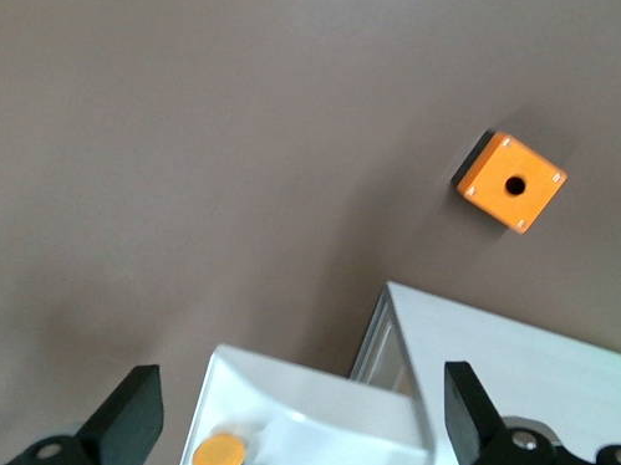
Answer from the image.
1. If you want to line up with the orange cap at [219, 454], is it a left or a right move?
Left.
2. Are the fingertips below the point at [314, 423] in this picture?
No.
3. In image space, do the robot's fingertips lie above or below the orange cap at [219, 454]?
Above.
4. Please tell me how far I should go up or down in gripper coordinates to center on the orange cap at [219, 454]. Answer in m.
Down by 0.151 meters.
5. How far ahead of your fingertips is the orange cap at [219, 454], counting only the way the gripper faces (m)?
Roughly 0.173 meters.
